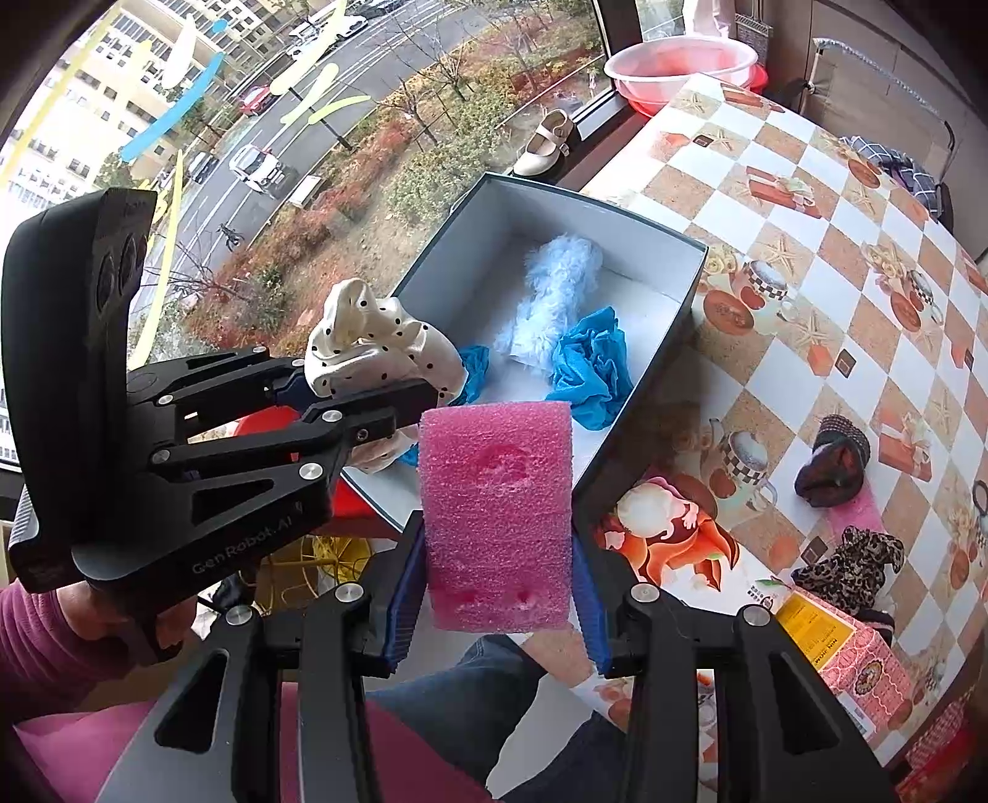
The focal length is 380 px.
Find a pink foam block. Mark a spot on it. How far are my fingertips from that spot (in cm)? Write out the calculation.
Where the fingertips would meet: pixel (501, 527), depth: about 12.9 cm
Pink foam block: pixel (495, 467), depth: about 10.4 cm
Ahead = object depth - fingertip depth = 10.4 - 12.9 = -2.5 cm
Right of the fingertips: about -0.2 cm
Down from the fingertips: about -2.4 cm
Straight-line distance = sqrt(ahead^2 + right^2 + down^2) = sqrt((-2.5)^2 + (-0.2)^2 + (-2.4)^2) = 3.5 cm
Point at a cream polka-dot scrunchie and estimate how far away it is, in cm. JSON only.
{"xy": [365, 344], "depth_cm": 13.7}
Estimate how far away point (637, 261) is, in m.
0.29
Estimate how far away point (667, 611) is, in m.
0.07
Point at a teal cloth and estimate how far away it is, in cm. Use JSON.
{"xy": [591, 377], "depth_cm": 25.4}
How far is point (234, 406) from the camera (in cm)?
13.2
